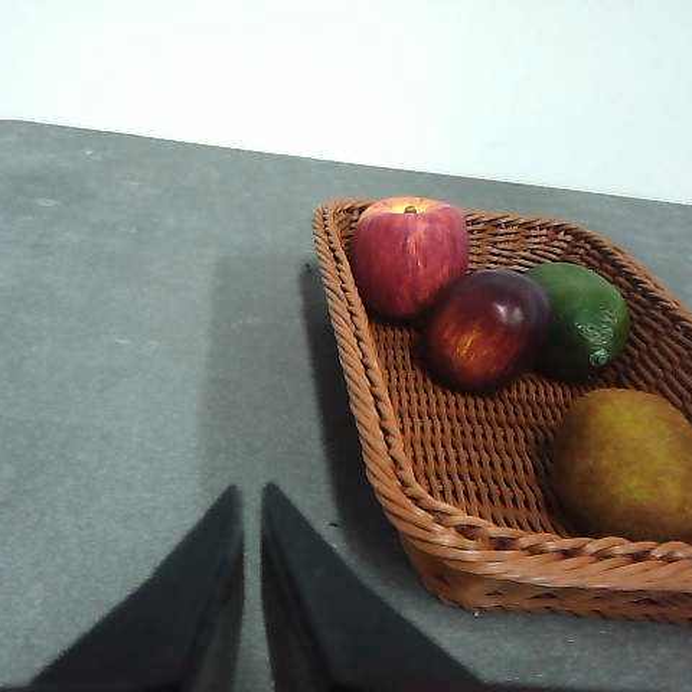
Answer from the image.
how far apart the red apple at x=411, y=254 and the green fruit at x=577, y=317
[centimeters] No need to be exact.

Just about 9 cm.

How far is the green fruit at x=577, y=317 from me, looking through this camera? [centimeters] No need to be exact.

Somewhere near 34 cm.

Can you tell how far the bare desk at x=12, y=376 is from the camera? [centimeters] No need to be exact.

That's 33 cm.

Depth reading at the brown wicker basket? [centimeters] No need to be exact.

I'd estimate 23 cm.

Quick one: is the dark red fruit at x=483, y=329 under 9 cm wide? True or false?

true

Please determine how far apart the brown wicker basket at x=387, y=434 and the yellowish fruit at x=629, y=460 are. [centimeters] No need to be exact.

Straight line: 10 cm.

